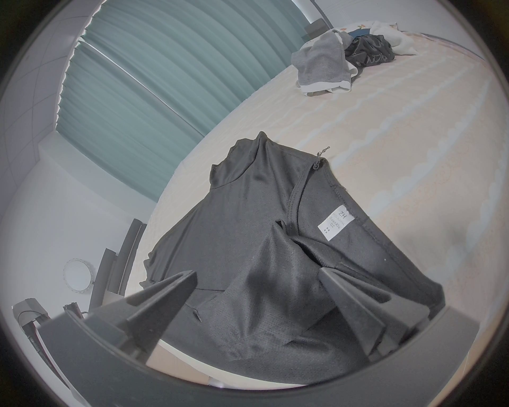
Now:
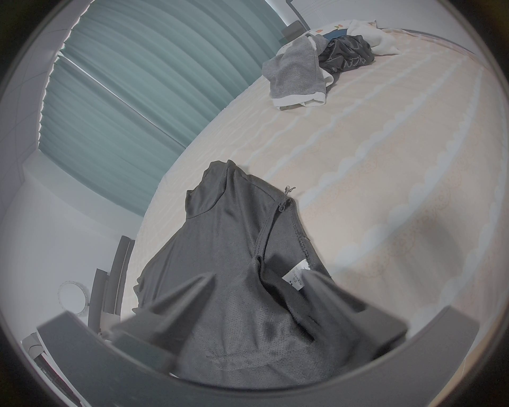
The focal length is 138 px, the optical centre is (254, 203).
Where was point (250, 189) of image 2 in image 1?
[282, 155]
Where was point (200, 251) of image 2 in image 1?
[224, 215]
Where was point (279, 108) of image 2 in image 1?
[306, 94]
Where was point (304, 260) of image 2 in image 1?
[341, 206]
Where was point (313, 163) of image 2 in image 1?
[342, 134]
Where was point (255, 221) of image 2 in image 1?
[289, 179]
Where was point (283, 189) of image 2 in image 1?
[315, 154]
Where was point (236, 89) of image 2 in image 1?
[257, 82]
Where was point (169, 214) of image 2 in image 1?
[188, 192]
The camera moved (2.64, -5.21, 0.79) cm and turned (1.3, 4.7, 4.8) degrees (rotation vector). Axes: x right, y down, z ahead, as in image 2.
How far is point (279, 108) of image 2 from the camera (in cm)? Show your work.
Same point in image 1: (306, 94)
Lens distortion: too large to triangulate
Estimated depth ≈ 29.5 cm
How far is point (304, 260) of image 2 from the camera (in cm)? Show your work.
Same point in image 1: (341, 206)
Lens distortion: too large to triangulate
Estimated depth ≈ 11.5 cm
